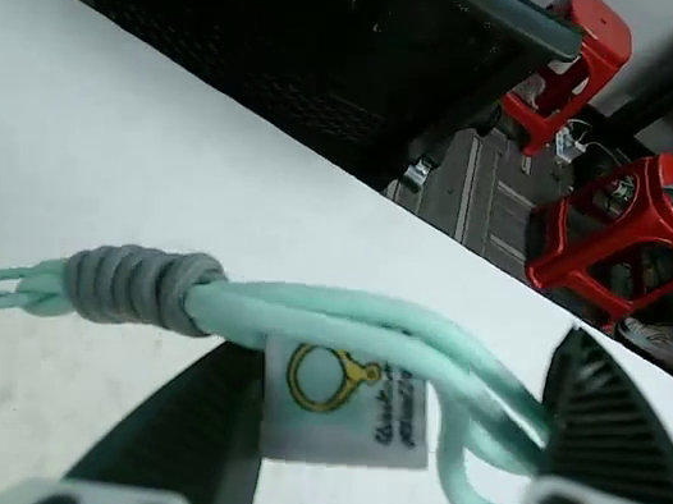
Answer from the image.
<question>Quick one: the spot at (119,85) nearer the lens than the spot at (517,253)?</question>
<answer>yep</answer>
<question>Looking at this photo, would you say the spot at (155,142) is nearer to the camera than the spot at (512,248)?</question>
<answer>yep</answer>
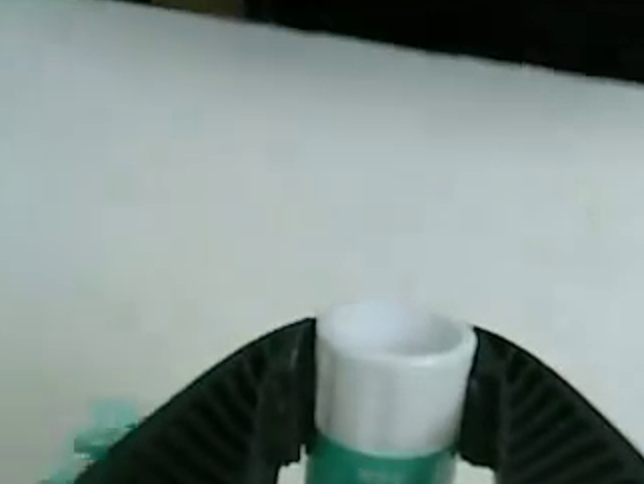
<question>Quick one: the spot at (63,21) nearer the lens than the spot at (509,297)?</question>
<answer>nope</answer>
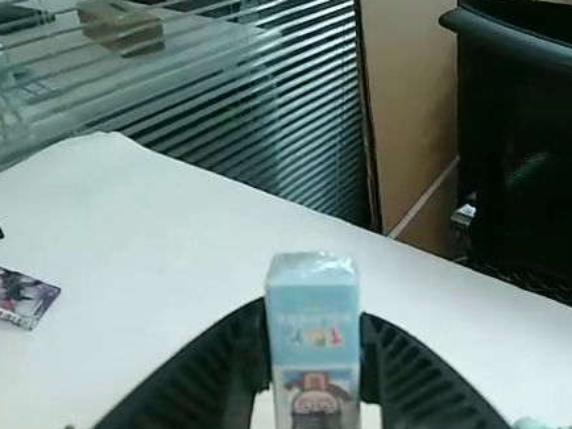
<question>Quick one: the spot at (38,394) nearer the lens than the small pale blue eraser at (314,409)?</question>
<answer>nope</answer>
